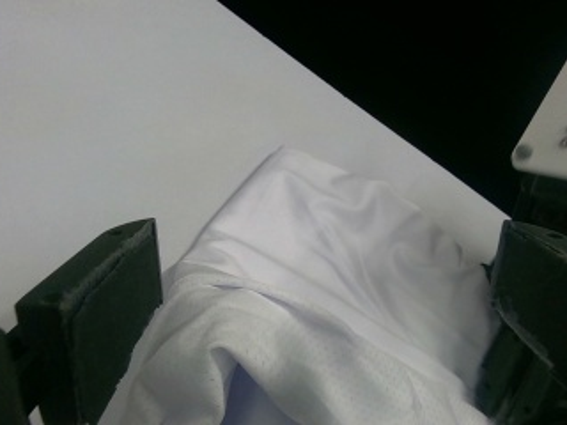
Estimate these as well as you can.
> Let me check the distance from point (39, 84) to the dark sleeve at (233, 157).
I can't answer that: there isn't a dark sleeve in the photo.
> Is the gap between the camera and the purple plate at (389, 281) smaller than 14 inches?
No purple plate in view, so I can't say.
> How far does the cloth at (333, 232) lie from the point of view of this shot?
The cloth at (333, 232) sits about 9.6 inches away.
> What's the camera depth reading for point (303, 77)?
Roughly 16.2 inches from the viewpoint.
